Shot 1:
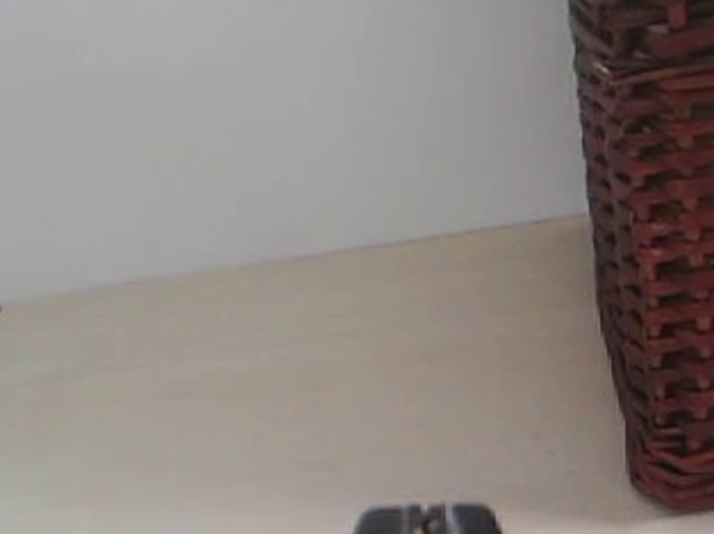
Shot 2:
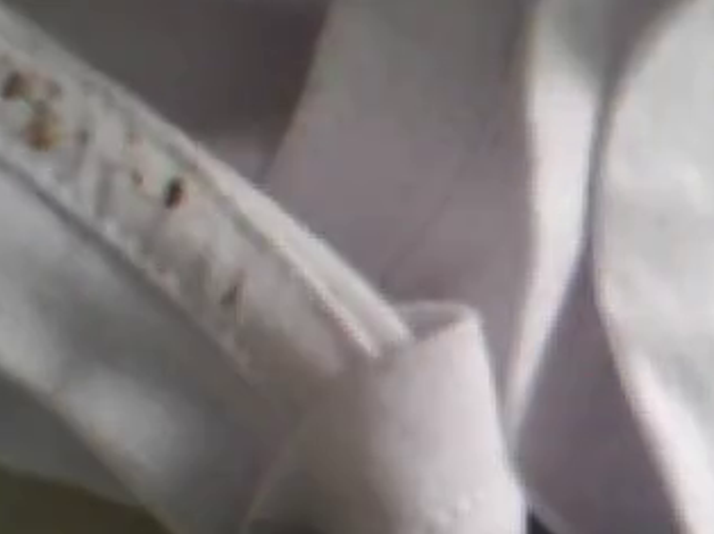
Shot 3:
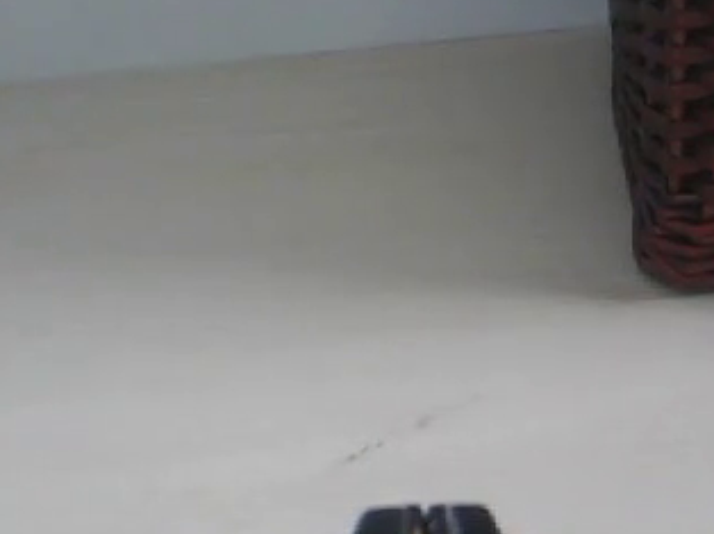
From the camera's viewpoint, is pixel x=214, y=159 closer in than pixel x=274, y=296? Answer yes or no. no
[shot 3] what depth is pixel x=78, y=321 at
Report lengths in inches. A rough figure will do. 19
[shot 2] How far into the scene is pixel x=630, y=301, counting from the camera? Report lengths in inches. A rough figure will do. 5
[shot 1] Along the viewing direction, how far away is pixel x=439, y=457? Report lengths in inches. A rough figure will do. 21
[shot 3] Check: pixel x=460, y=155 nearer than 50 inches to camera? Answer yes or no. yes
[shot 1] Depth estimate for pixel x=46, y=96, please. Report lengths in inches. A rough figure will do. 26
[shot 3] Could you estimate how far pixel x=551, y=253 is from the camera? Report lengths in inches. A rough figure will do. 19
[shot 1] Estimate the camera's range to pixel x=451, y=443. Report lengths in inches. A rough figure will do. 21
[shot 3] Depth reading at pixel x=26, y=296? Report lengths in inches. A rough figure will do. 19
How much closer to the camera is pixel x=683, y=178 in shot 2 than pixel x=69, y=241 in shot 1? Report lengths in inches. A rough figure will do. 22
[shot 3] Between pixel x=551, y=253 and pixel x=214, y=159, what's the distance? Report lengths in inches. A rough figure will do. 8
